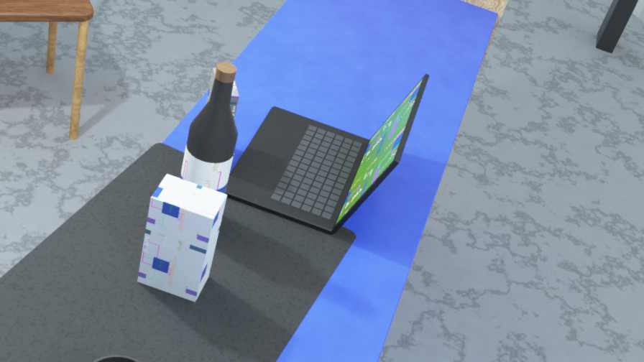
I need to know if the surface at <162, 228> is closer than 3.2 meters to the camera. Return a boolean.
True
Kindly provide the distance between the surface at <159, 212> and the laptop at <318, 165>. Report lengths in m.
0.48 meters.
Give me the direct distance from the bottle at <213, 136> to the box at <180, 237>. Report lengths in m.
0.17 meters.
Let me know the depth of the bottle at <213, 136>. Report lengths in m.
1.37 meters.
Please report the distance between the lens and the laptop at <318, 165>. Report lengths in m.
1.69 meters.
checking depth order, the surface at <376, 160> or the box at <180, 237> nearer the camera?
The box at <180, 237>.
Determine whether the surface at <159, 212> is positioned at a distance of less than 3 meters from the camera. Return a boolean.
True
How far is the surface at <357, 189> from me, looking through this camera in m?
1.57 meters.
